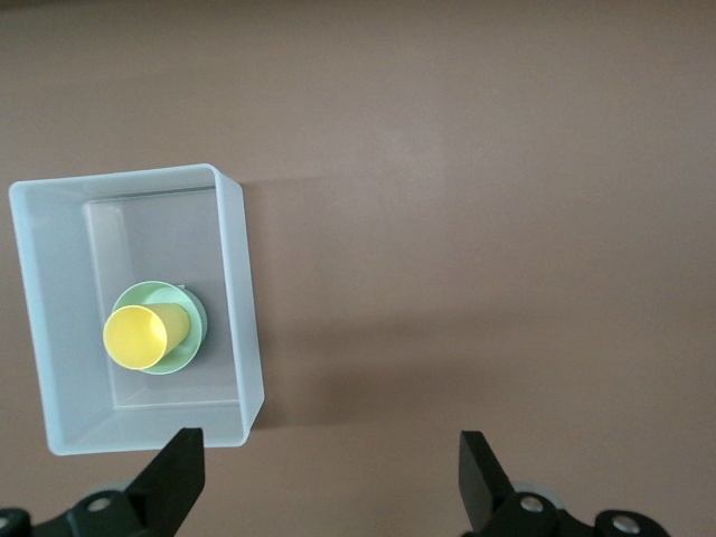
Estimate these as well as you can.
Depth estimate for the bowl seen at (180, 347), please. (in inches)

22.4 inches, roughly.

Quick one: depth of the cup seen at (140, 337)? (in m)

Approximately 0.524 metres.

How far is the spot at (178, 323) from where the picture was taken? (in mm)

The spot at (178, 323) sits about 544 millimetres away.

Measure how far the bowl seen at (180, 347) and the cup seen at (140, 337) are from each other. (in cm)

Best guess: 5.8 centimetres.

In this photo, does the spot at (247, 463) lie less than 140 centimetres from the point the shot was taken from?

Yep

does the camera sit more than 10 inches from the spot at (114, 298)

Yep

